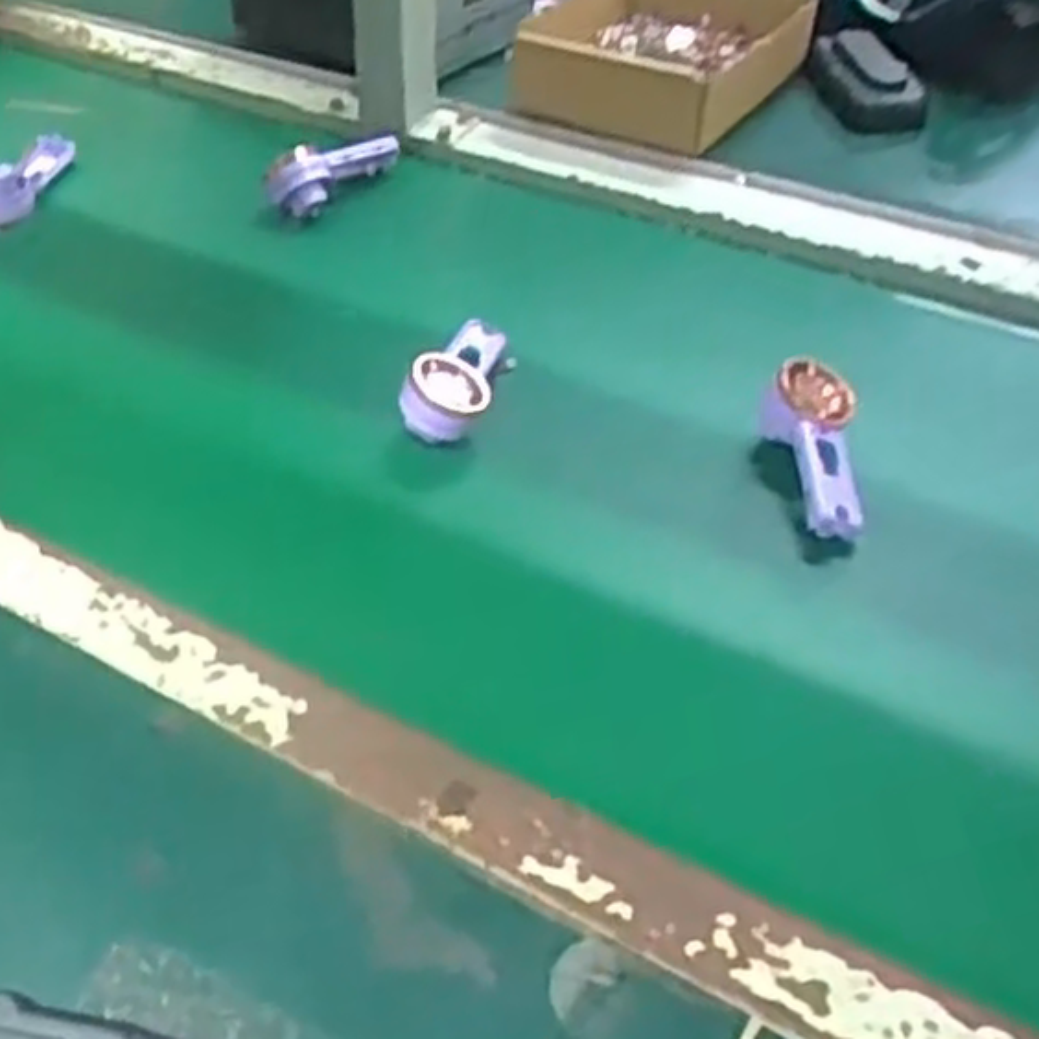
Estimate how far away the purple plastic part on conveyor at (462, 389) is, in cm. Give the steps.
Edges: (485, 324), (417, 438)
Actual size ≈ 6.5 cm
Size in the image = √((485 − 417)² + (438 − 324)²) = 133 px
Focal length ≈ 1360 px
Depth = focal length × actual size ÷ size in the image = 1360 × 6.5 ÷ 133 = 66.5 cm
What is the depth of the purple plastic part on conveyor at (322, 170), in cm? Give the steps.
Edges: (278, 211), (394, 135)
Actual size ≈ 8.5 cm
Size in the image = √((394 − 278)² + (211 − 135)²) = 139 px
Depth = focal length × actual size ÷ size in the image = 1360 × 8.5 ÷ 139 = 83.2 cm
